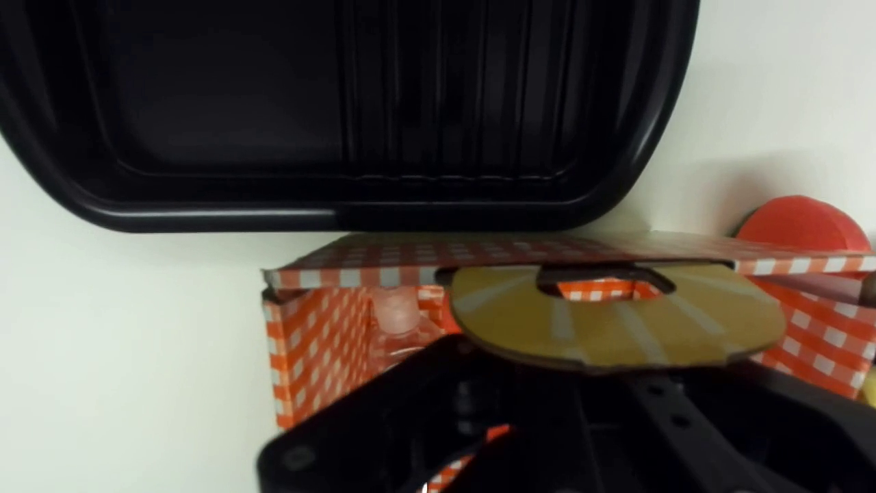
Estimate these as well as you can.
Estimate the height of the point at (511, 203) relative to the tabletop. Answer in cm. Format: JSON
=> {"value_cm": 2.8}
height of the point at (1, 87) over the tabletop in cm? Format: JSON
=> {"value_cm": 3.1}
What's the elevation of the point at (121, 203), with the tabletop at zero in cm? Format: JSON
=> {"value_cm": 2.8}
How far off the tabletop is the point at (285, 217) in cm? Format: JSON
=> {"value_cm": 2.8}
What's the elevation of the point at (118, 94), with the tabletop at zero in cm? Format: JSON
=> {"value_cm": 0.0}
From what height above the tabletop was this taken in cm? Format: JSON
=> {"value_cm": 22.3}
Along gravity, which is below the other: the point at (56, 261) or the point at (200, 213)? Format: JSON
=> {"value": "point at (56, 261)"}
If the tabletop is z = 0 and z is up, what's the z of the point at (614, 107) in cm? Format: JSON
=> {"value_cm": 2.2}
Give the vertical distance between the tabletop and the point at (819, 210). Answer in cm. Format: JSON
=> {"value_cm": 3.7}
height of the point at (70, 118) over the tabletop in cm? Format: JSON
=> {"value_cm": 1.7}
